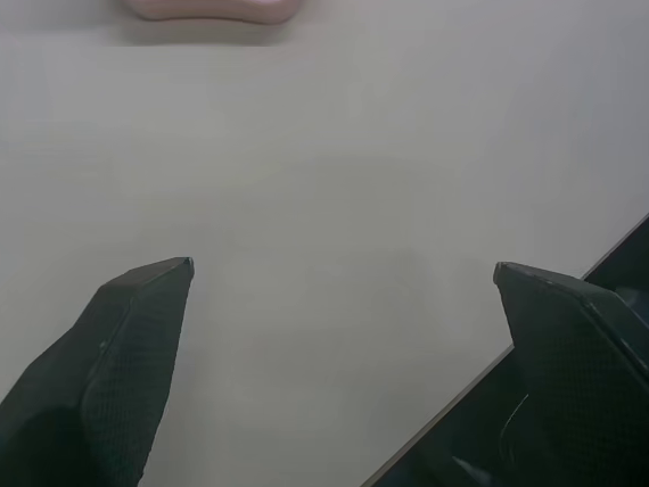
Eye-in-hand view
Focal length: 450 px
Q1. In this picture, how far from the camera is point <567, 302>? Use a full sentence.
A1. The distance between the lens and point <567, 302> is 7.2 centimetres.

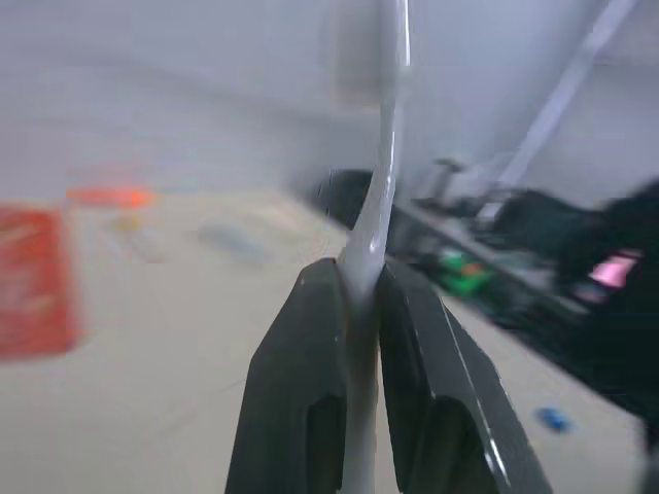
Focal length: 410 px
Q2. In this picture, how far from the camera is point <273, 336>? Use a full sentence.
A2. The distance between the lens and point <273, 336> is 7.0 centimetres.

